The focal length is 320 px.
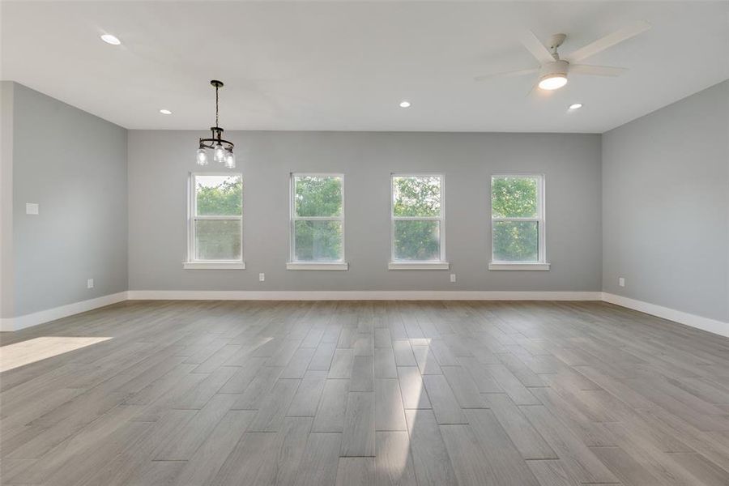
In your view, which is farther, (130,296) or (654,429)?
(130,296)

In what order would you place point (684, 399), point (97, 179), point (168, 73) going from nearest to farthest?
point (684, 399), point (168, 73), point (97, 179)

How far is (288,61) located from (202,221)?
341cm

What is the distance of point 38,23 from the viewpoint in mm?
2688

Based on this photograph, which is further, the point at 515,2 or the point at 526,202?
the point at 526,202

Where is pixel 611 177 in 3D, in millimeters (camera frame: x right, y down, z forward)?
(4031, -1062, 5285)

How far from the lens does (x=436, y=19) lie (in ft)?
8.64

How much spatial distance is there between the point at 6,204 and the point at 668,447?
6179mm

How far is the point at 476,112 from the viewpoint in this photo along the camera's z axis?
180 inches

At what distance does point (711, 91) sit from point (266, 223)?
6.09m

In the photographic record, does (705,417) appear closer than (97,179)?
Yes

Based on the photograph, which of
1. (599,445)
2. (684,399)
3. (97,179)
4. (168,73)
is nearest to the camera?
(599,445)

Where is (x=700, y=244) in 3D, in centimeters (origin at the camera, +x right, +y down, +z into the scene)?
(405, 1, 391)

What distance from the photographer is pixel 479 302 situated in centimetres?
527

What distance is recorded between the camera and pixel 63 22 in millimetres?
2682

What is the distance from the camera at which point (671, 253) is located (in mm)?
4281

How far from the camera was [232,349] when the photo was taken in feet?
10.1

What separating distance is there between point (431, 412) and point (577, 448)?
29.1 inches

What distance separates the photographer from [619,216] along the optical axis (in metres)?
5.14

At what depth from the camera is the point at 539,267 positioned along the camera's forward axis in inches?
215

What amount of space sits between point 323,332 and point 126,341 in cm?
199

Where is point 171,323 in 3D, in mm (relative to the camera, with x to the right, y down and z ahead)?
(-2371, 989, 3982)

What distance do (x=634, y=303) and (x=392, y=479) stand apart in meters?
5.20
